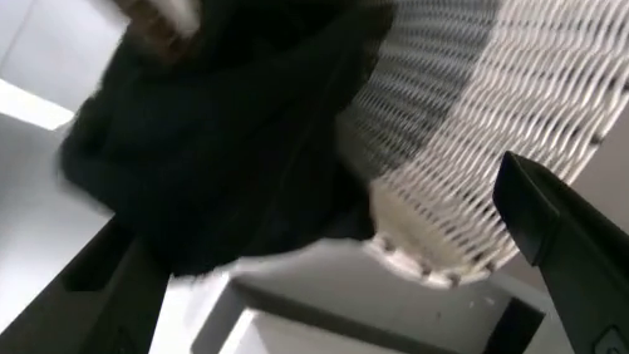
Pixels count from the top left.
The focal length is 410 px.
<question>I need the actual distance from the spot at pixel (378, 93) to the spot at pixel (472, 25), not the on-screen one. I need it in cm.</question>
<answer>approx. 13.0 cm</answer>
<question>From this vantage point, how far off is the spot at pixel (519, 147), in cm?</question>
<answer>approx. 32.7 cm</answer>
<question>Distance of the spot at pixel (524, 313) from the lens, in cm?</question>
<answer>approx. 99.3 cm</answer>
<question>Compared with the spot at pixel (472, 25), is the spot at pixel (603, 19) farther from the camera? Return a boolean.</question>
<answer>false</answer>
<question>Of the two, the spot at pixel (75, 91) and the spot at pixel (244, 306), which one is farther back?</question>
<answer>the spot at pixel (244, 306)</answer>
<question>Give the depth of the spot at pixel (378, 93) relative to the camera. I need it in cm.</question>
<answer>approx. 48.7 cm</answer>
